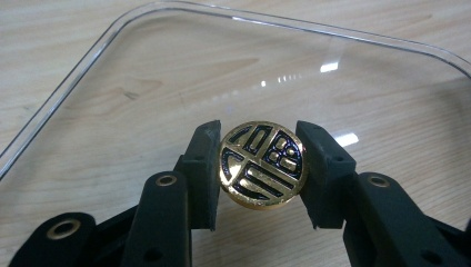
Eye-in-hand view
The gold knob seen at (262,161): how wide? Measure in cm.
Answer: 3.1 cm.
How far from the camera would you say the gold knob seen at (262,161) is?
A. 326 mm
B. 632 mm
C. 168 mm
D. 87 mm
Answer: D.
